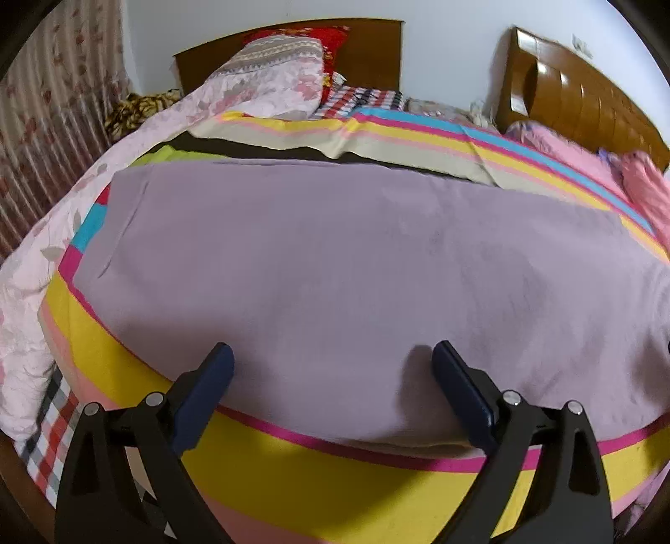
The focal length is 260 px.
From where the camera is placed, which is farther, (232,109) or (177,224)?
(232,109)

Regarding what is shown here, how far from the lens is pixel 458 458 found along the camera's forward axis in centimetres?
8.6

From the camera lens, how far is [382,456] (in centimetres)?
9.3

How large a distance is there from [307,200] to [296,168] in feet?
0.120

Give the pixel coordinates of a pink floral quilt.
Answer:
[46,251]

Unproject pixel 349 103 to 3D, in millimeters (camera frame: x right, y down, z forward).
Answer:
(73, -767, 974)

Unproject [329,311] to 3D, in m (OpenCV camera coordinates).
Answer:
(-0.002, 0.017, 0.126)

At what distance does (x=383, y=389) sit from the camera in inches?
4.09

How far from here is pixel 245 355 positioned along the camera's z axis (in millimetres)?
117

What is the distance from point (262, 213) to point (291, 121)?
0.912 feet

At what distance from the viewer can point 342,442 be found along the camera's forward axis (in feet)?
0.312

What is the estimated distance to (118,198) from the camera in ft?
0.546

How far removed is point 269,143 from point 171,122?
949mm

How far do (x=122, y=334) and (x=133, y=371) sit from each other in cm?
2.8

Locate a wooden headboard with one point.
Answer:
(377, 46)

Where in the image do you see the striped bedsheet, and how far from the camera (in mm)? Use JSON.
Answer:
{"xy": [318, 473], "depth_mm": 89}

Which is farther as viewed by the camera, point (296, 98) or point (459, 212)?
point (296, 98)

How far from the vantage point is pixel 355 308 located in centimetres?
12.6

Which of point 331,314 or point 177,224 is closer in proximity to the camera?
point 331,314

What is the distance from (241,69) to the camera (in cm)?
85.8
